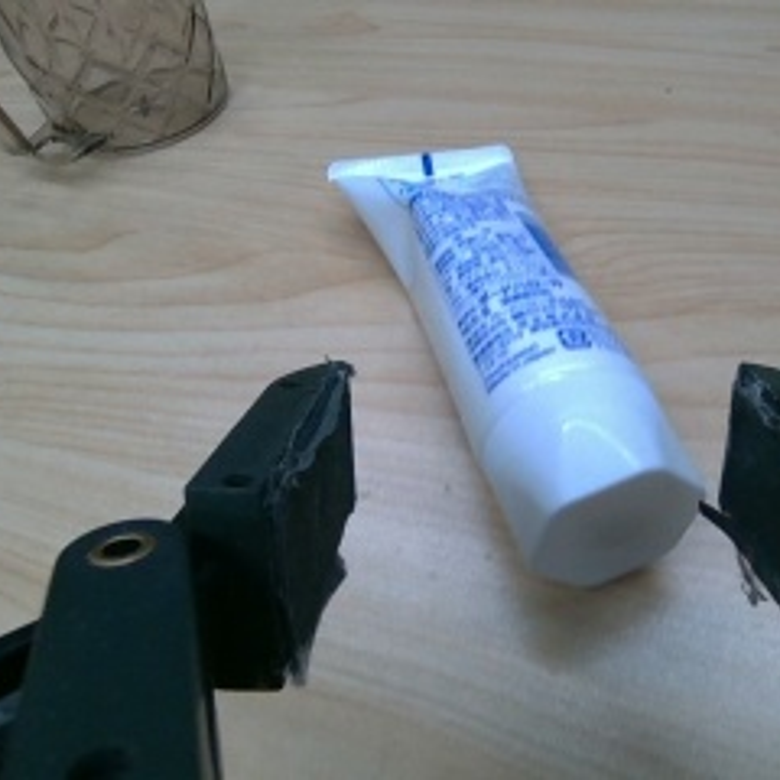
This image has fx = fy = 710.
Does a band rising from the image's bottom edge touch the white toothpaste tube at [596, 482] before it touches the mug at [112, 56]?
yes
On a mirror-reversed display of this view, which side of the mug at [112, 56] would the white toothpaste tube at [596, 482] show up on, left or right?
left
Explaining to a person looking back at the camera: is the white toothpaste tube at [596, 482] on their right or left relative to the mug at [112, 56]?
left
